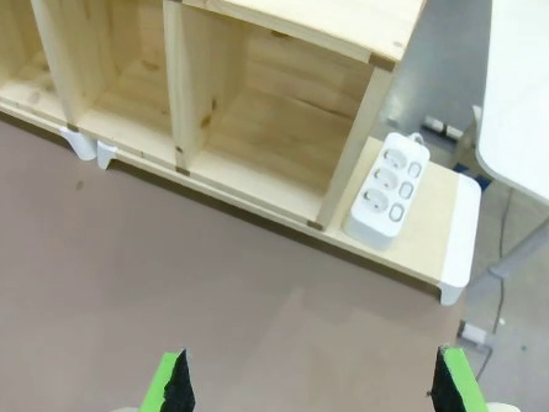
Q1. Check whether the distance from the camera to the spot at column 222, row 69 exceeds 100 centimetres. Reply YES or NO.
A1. NO

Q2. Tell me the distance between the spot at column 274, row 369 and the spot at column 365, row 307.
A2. 15.1 centimetres

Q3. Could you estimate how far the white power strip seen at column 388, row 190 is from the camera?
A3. 58.0 centimetres

